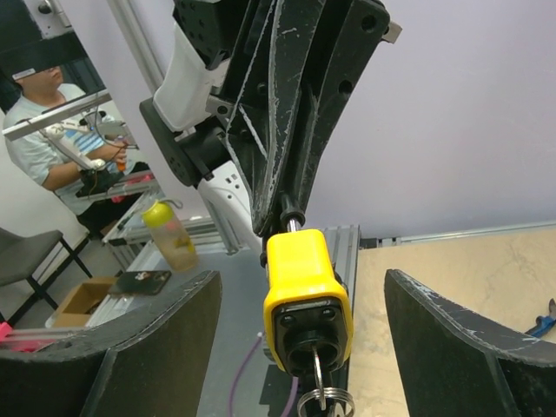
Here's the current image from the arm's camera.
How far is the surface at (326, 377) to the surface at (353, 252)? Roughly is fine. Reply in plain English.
The distance of the surface at (326, 377) from the surface at (353, 252) is about 66 centimetres.
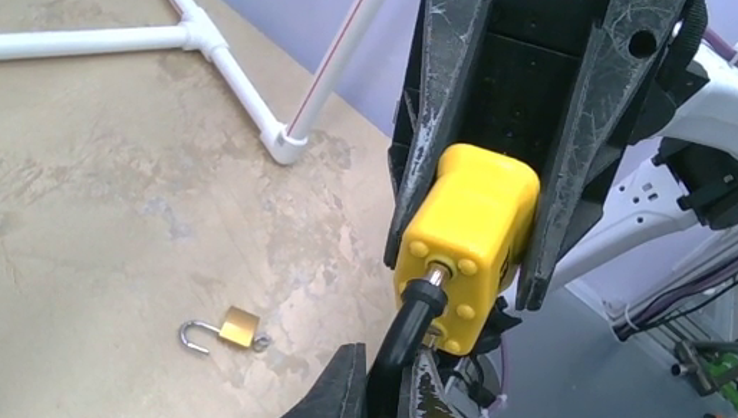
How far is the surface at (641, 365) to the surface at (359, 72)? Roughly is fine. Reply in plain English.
The distance of the surface at (641, 365) from the surface at (359, 72) is about 60 centimetres.
